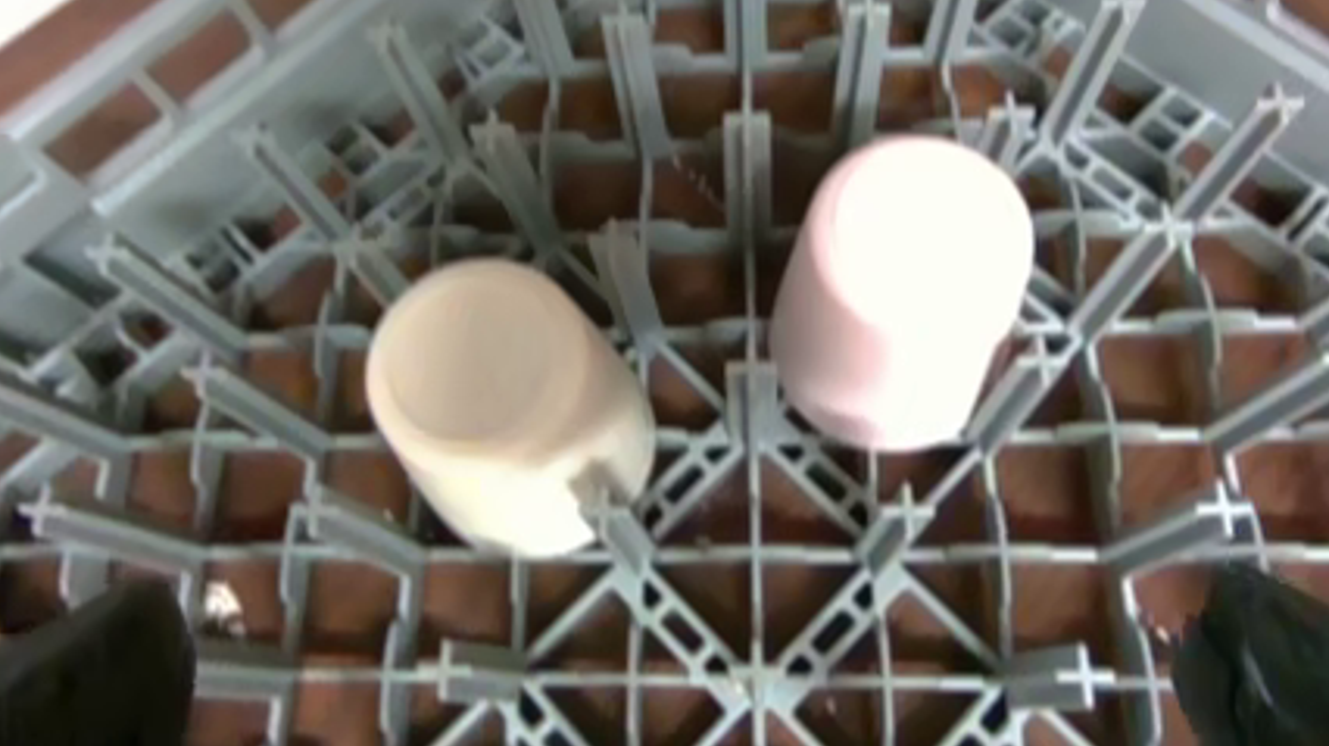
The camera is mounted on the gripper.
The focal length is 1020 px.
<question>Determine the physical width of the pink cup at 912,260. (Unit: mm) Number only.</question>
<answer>58</answer>
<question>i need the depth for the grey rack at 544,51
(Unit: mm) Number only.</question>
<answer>385</answer>
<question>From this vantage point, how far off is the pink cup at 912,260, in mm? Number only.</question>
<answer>253</answer>
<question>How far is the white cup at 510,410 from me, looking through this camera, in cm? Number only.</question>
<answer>25</answer>
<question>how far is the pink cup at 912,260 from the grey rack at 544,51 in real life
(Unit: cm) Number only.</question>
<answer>19</answer>
